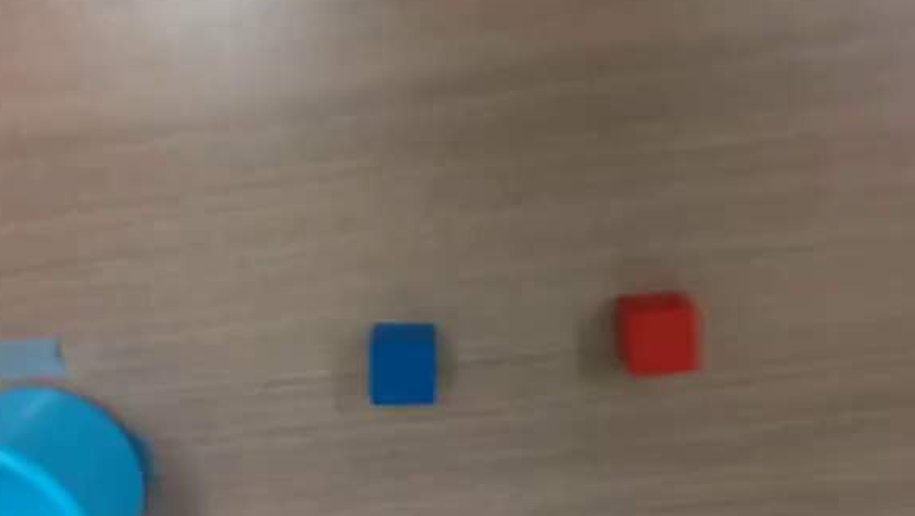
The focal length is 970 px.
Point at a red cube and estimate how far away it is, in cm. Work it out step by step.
Position in the image: (655, 326)
Edge pixels: (617, 337), (699, 331)
Size in the image = sqrt((699 - 617)^2 + (337 - 331)^2) = 82 px
Actual size ≈ 3.0 cm
Distance = focal length * actual size / size in the image = 970 * 3.0 / 82 = 35.5 cm
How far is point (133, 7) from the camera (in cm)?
35.6
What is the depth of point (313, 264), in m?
0.380
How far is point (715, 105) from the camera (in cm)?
35.8
